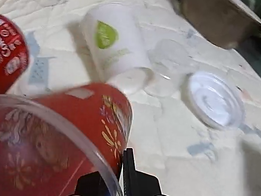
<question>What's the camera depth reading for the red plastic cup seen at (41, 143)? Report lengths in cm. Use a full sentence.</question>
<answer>The red plastic cup seen at (41, 143) is at a depth of 15.1 cm.</answer>
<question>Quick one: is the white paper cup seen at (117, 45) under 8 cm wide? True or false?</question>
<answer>True</answer>
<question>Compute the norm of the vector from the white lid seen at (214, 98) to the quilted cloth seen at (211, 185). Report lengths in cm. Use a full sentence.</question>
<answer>In the real scene, the white lid seen at (214, 98) and the quilted cloth seen at (211, 185) are separated by 14.0 cm, point to point.</answer>
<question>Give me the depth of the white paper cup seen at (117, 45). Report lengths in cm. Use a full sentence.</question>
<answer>The white paper cup seen at (117, 45) appears at a camera distance of 22.2 cm.</answer>
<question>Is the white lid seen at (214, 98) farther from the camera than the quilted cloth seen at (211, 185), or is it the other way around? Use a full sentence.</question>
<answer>Of the white lid seen at (214, 98) and the quilted cloth seen at (211, 185), the one with the larger depth is the white lid.</answer>
